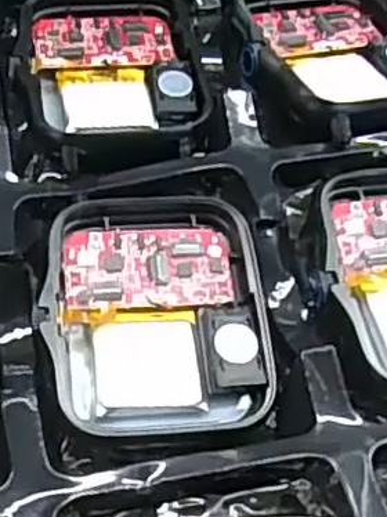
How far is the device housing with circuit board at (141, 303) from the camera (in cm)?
13.8
